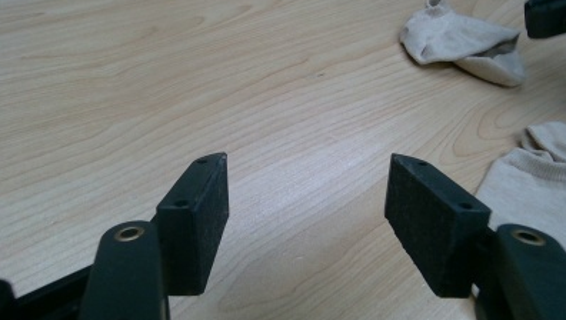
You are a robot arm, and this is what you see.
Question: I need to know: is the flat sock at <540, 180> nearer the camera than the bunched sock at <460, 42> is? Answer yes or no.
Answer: yes

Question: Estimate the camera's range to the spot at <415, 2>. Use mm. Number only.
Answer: 335

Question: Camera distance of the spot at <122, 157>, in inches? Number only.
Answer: 7.2

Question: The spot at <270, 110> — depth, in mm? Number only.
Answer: 217

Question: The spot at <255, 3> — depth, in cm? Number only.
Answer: 30.1

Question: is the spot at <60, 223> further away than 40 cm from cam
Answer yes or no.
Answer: no

